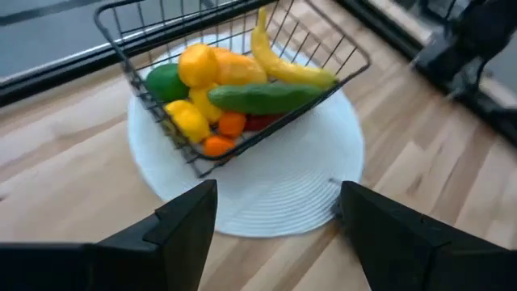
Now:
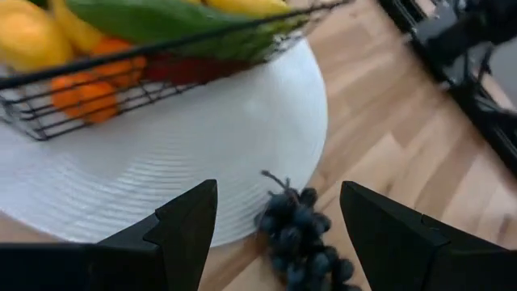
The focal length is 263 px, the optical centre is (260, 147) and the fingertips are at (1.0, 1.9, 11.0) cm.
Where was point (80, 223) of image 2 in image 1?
[230, 223]
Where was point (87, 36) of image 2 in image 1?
[215, 113]
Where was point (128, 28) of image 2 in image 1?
[240, 105]
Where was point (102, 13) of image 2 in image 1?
[227, 100]
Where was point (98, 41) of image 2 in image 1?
[220, 115]
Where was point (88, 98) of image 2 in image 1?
[224, 148]
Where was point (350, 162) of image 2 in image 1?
[385, 167]
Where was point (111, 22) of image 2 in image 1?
[231, 104]
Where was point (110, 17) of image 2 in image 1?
[231, 102]
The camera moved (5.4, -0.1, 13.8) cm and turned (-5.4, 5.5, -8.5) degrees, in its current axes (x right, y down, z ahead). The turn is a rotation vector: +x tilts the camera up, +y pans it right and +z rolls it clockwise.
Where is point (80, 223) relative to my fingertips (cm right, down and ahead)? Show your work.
Same point in image 1: (230, 223)
Lens distortion: small
Without the rotation = (230, 223) rotated by (5.4, -5.5, 8.5) degrees = (196, 191)
Shift in x = 196 - 80 = 116 px
Pixels from centre = 196 - 260 = -64 px
Depth = (focal length * move right - pixels from centre * move ahead) / shift = (263 * 5.4 - (-64) * 13.8) / 116 = (1420.2 - (-883.2)) / 116 = 2303.4 / 116 = 19.9 cm
Right of the camera: about -13.9 cm
Down from the camera: about 5.8 cm
Offset = (right, down, depth) - fingertips = (-13.9, 5.8, 19.9) - (1.0, 1.9, 11.0) = (-14.9, 3.9, 8.9) cm
Between the fingers? no
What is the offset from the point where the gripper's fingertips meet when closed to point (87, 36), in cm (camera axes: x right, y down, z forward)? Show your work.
Same point in image 1: (215, 113)
Lens distortion: small
Without the rotation = (215, 113) rotated by (5.4, -5.5, 8.5) degrees = (195, 78)
Shift in x = 195 - 87 = 108 px
Pixels from centre = 195 - 260 = -65 px
Depth = (focal length * move right - pixels from centre * move ahead) / shift = (263 * 5.4 - (-65) * 13.8) / 108 = (1420.2 - (-897)) / 108 = 2317.2 / 108 = 21.5 cm
Right of the camera: about -14.3 cm
Down from the camera: about -9.2 cm
Offset = (right, down, depth) - fingertips = (-14.3, -9.2, 21.5) - (1.0, 1.9, 11.0) = (-15.3, -11.1, 10.5) cm
Between the fingers? no
